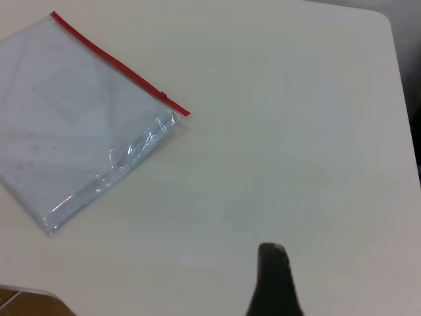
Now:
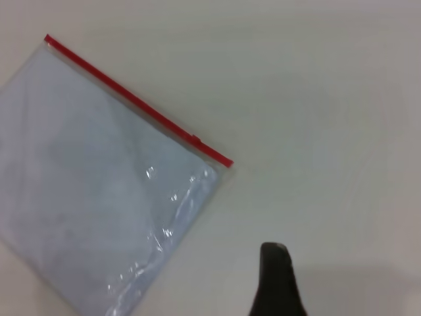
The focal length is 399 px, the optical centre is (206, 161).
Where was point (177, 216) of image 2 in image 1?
[137, 146]
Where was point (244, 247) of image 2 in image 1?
[189, 174]
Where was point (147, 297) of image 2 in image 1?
[99, 203]
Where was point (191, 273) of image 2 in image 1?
[142, 188]
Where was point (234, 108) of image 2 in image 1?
[196, 79]
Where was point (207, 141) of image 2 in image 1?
[171, 98]
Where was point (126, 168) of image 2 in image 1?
[100, 107]
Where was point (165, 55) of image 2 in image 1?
[147, 37]
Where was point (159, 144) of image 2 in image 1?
[131, 94]
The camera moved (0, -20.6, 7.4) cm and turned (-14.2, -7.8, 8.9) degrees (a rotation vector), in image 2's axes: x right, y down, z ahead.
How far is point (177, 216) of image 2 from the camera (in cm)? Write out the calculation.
In image 1: (137, 146)
Lens distortion: small
Without the rotation = (137, 146) rotated by (14.2, 7.8, -8.9) degrees = (181, 52)
Shift in y = 52 - 216 = -164 px
Pixels from centre = 52 - 161 = -109 px
Depth = (focal length * move down - pixels from centre * move ahead) / shift = (399 * (-20.6) - (-109) * 7.4) / (-164) = (-8219.4 - (-806.6)) / (-164) = -7412.8 / (-164) = 45.2 cm
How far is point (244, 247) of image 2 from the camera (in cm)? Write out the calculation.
In image 1: (189, 174)
Lens distortion: small
Without the rotation = (189, 174) rotated by (14.2, 7.8, -8.9) degrees = (238, 72)
Shift in y = 72 - 247 = -175 px
Pixels from centre = 72 - 161 = -89 px
Depth = (focal length * move down - pixels from centre * move ahead) / shift = (399 * (-20.6) - (-89) * 7.4) / (-175) = (-8219.4 - (-658.6)) / (-175) = -7560.8 / (-175) = 43.2 cm
